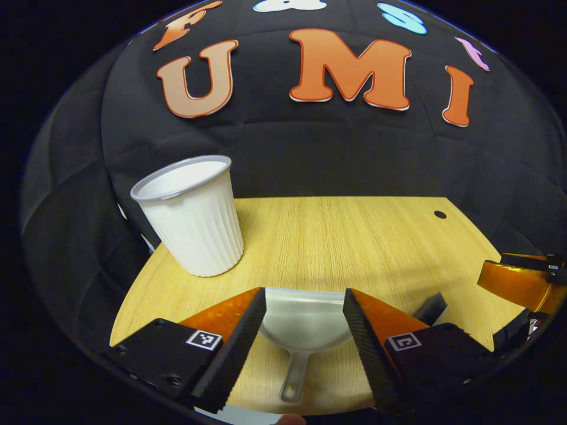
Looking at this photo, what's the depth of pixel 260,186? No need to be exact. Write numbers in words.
Fifty-two centimetres
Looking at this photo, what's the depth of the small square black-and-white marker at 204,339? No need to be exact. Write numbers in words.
Six centimetres
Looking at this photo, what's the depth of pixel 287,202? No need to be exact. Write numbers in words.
Fifty-four centimetres
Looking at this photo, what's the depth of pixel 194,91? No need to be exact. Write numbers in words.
Thirty-three centimetres
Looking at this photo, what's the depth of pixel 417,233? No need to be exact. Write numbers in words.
Thirty-eight centimetres
